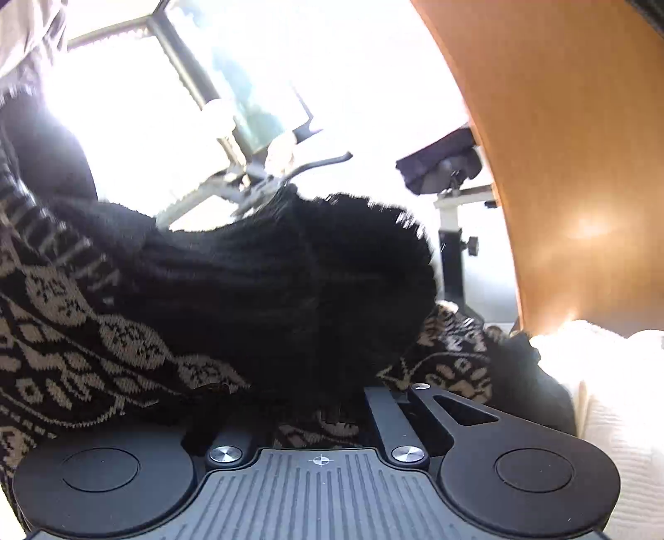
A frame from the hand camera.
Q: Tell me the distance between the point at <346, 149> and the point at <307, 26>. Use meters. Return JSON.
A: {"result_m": 0.551}
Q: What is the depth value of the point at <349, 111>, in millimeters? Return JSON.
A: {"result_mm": 999}
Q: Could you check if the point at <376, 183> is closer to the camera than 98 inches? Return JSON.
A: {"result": true}
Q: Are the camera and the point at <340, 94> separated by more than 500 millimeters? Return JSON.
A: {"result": true}
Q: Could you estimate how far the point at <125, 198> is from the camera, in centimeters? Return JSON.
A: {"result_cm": 115.0}
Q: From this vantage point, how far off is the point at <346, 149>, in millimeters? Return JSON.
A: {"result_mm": 1103}
